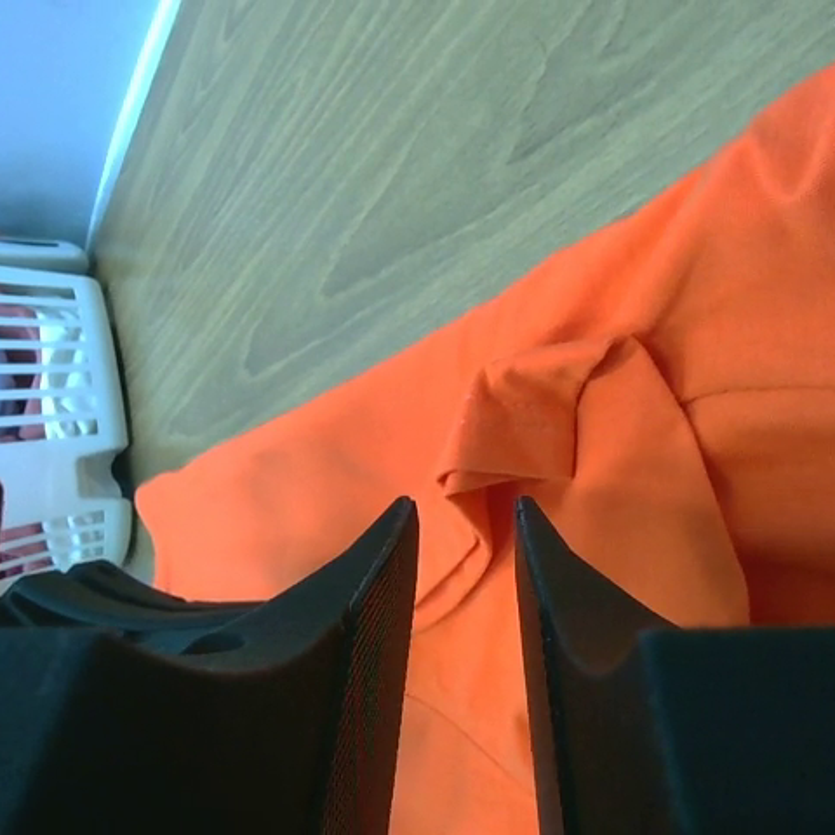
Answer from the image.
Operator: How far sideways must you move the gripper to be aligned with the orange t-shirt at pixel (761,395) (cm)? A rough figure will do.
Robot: It's 6 cm to the right.
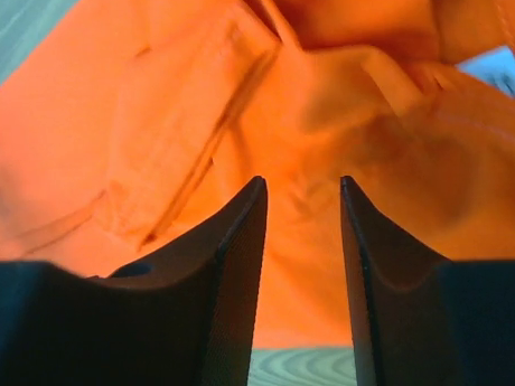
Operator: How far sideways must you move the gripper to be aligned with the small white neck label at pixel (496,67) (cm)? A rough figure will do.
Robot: It's 6 cm to the right.
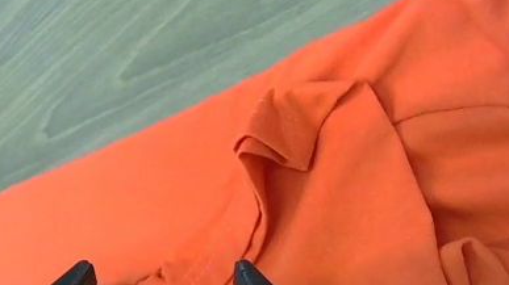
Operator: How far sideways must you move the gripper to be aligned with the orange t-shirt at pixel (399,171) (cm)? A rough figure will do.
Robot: It's 9 cm to the right.
